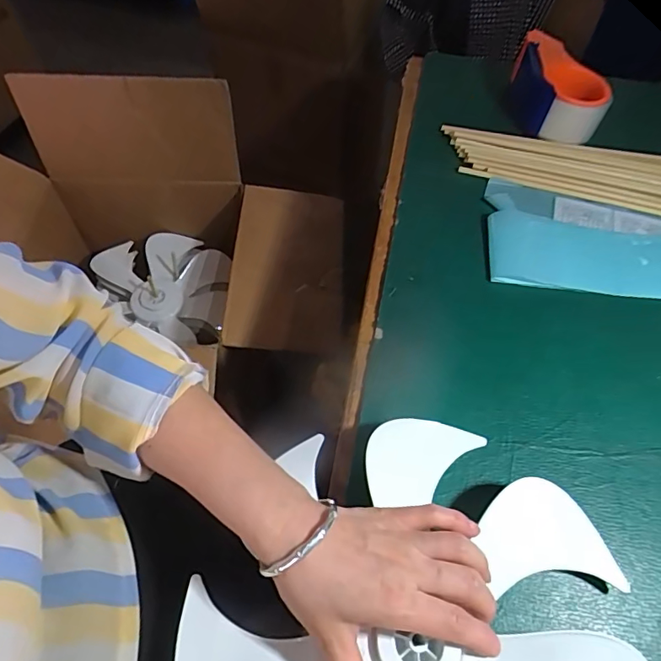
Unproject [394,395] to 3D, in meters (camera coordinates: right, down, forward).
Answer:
(0.053, 0.053, 0.400)

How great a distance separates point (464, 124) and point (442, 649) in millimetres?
547

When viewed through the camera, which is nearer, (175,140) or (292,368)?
(175,140)

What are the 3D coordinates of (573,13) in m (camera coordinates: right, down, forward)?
(0.383, -0.499, 0.770)

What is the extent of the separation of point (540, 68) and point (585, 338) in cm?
33.7

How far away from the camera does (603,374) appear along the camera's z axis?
41.8cm

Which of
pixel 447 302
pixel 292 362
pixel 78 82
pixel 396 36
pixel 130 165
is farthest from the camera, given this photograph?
pixel 292 362

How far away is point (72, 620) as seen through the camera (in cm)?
27.2

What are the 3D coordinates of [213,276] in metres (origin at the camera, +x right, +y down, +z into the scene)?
(-0.199, -0.091, 0.836)

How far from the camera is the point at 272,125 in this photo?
121.5 cm

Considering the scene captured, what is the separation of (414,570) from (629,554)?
0.174 metres

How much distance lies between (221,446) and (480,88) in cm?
56.6

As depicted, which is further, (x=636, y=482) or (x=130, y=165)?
(x=130, y=165)

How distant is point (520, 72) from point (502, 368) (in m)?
0.391

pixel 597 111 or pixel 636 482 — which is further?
pixel 597 111

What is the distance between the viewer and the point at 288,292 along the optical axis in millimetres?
683

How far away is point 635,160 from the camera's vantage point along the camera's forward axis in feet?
1.873

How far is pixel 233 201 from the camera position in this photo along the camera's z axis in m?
0.786

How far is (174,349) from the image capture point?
325mm

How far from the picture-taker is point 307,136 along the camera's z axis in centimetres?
122.0

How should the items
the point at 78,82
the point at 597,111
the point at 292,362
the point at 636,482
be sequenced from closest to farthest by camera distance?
1. the point at 636,482
2. the point at 597,111
3. the point at 78,82
4. the point at 292,362

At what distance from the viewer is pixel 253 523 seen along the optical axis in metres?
0.273

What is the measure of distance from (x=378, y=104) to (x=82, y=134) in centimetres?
60.3
